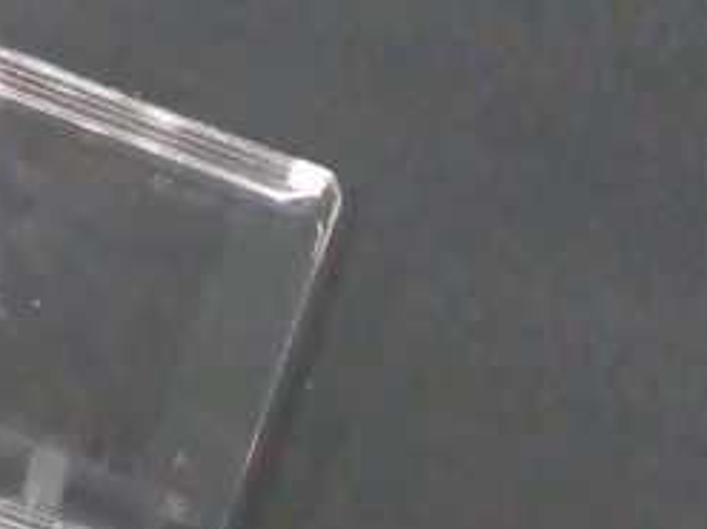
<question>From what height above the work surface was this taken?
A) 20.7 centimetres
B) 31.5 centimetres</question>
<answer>B) 31.5 centimetres</answer>
